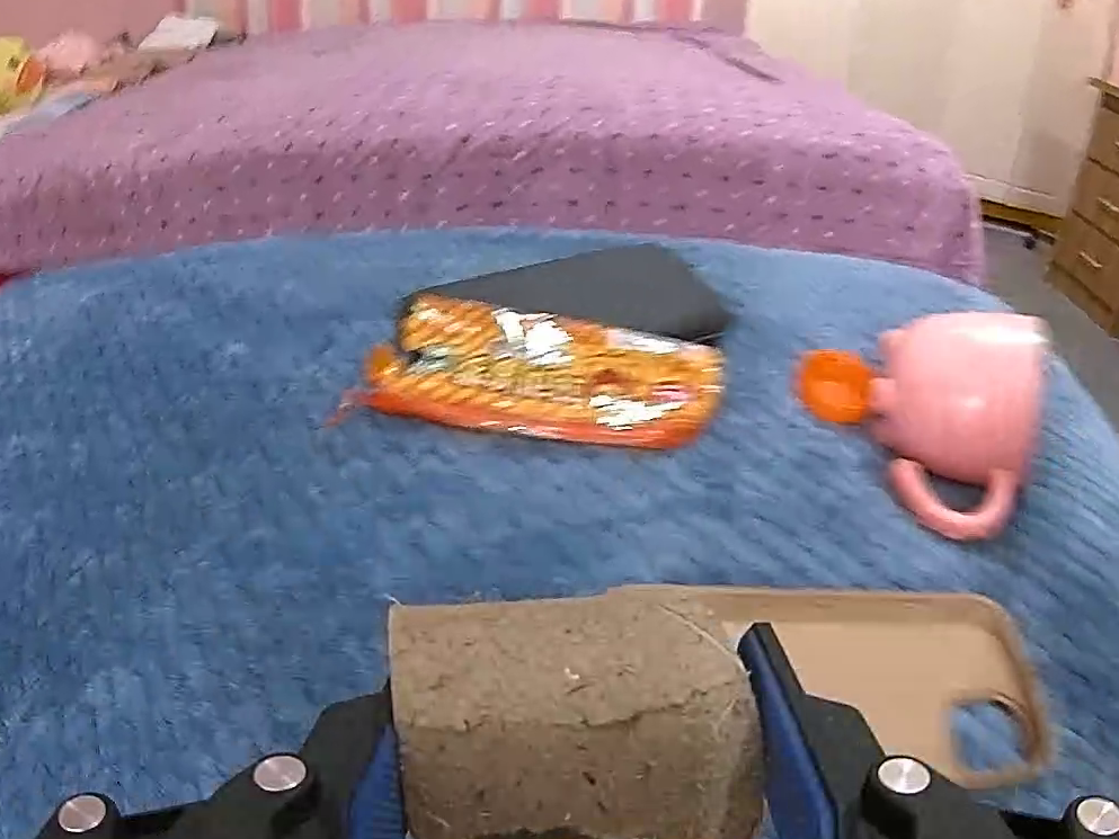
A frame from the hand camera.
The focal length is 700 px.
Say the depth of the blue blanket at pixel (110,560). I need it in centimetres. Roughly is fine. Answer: 21 cm
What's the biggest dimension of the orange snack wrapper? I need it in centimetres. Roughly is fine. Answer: 15 cm
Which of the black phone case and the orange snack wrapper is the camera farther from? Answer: the black phone case
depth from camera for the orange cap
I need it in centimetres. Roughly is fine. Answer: 32 cm
